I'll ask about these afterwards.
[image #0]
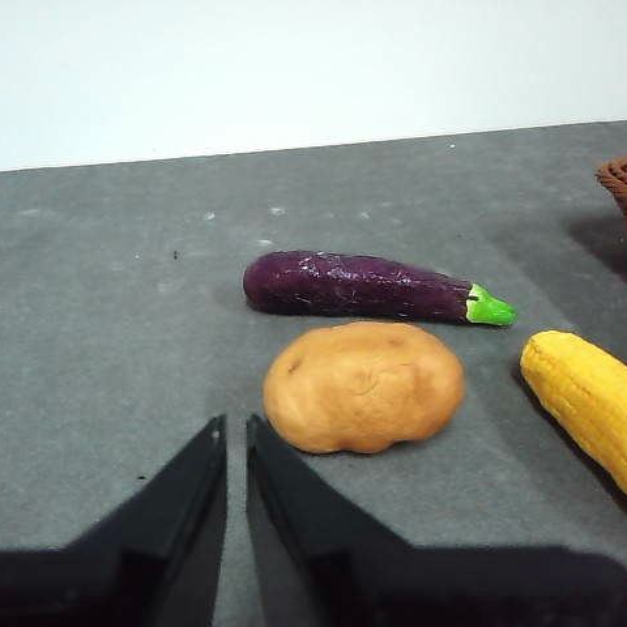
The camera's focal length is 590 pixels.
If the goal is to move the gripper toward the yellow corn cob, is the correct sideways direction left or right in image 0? right
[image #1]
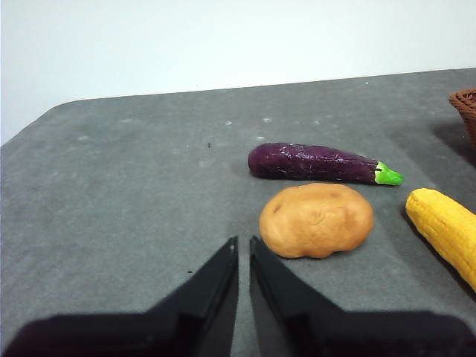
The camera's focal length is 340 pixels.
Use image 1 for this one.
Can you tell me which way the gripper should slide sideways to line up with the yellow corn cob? right
